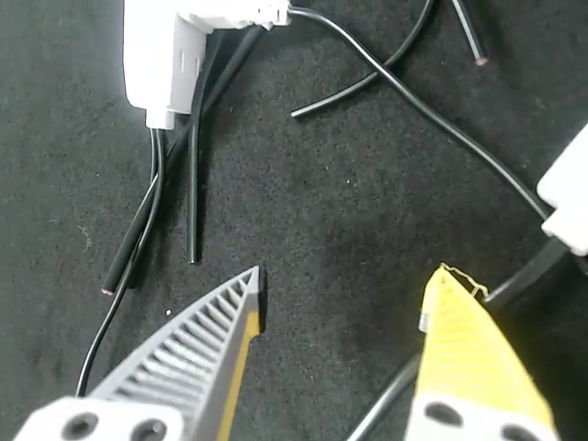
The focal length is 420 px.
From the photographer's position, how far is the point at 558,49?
0.125 m

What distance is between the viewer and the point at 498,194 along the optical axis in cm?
12.7

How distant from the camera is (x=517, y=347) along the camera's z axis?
0.120m

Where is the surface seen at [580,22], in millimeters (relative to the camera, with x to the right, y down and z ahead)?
(88, -57, 123)

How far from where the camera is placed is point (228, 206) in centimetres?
16.8

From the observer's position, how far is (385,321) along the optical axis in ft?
0.448

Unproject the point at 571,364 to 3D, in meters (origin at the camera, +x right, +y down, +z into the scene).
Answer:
(0.079, 0.041, 0.114)

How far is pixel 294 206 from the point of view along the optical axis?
155 mm

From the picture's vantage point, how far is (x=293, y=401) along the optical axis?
14.6 centimetres

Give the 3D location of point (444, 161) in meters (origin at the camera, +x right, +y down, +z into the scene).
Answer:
(0.052, -0.017, 0.135)

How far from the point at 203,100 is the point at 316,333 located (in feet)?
0.338

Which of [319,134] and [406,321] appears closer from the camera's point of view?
[406,321]

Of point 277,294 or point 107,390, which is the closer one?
point 107,390

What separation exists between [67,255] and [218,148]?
0.096m

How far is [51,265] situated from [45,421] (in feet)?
0.515

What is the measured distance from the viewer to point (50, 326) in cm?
20.4

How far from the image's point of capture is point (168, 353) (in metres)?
0.090

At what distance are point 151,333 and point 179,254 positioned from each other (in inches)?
1.41

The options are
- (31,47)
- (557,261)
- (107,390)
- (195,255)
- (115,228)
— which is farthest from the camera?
(31,47)

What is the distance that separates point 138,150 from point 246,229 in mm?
70

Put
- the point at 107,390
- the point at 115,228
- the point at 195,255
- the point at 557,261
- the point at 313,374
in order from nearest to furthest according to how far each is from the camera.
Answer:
the point at 107,390
the point at 557,261
the point at 313,374
the point at 195,255
the point at 115,228

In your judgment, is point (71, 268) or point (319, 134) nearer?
point (319, 134)

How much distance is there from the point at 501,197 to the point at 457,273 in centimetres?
2.6
